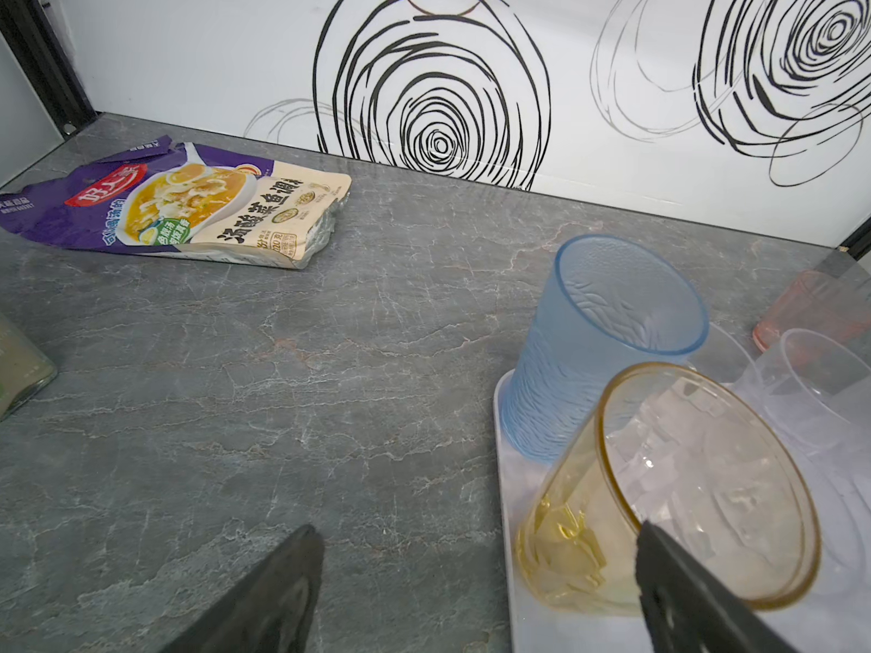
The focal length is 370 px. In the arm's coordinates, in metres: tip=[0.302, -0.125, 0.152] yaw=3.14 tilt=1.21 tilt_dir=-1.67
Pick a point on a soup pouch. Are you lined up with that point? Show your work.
Soup pouch: at (184, 200)
Going straight down, the gripper lands at: (416, 611)
Offset right in the image ≈ -0.241 m
Offset up in the image ≈ 0.277 m
Image right, in the arm's axes = (cos(yaw), sin(yaw)) = (cos(3.14), sin(3.14)) = (-1.000, 0.002)
Image up, in the arm's axes = (-sin(yaw), cos(yaw)) = (-0.002, -1.000)
Move = offset right × image right + offset up × image up = -0.241 × (-1.000, 0.002) + 0.277 × (-0.002, -1.000) = (0.240, -0.277) m
New position = tip + move = (0.302, -0.125) + (0.240, -0.277) = (0.542, -0.402) m
Length of the move = √(0.240² + (-0.277)²) = 0.367 m
Lined up (within 0.02 m)? 0.367 ≥ 0.02, so no
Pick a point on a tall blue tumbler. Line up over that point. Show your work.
Tall blue tumbler: at (597, 338)
Going straight down, the gripper lands at: (416, 611)
Offset right in the image ≈ 0.057 m
Offset up in the image ≈ 0.082 m
Image right, in the arm's axes = (cos(yaw), sin(yaw)) = (cos(3.14), sin(3.14)) = (-1.000, 0.002)
Image up, in the arm's axes = (-sin(yaw), cos(yaw)) = (-0.002, -1.000)
Move = offset right × image right + offset up × image up = 0.057 × (-1.000, 0.002) + 0.082 × (-0.002, -1.000) = (-0.057, -0.082) m
New position = tip + move = (0.302, -0.125) + (-0.057, -0.082) = (0.245, -0.207) m
Length of the move = √((-0.057)² + (-0.082)²) = 0.100 m
Already lined up (within 0.02 m)? 0.100 ≥ 0.02, so no
